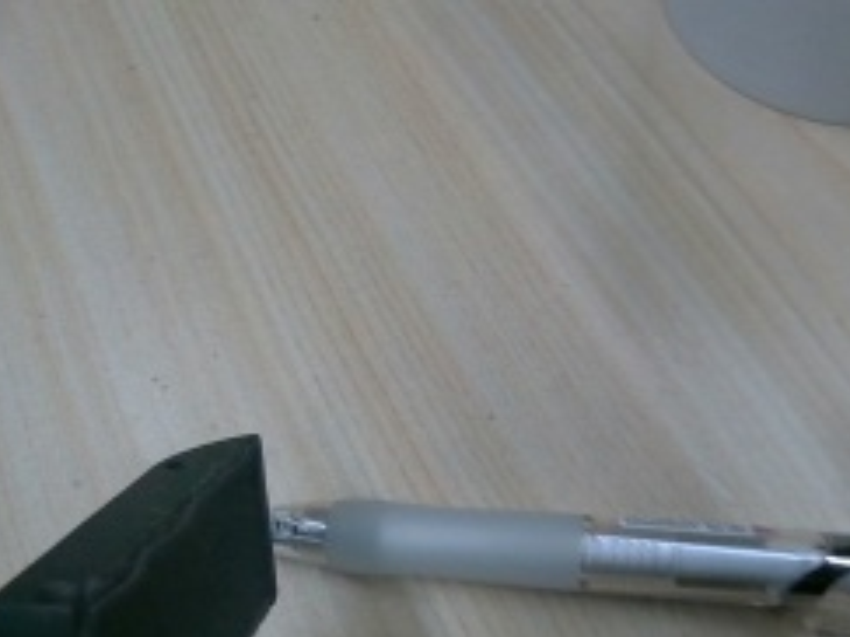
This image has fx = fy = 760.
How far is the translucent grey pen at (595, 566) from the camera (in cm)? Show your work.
True size: about 1.1 cm
Edge pixels: (594, 593), (599, 520)
Apparent size = sqrt((599 - 594)^2 + (593 - 520)^2) = 73 px
Distance = focal length * true size / apparent size = 760 * 1.1 / 73 = 11.5 cm
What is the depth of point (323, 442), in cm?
13.2
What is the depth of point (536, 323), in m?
0.140
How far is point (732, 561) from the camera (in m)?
0.115
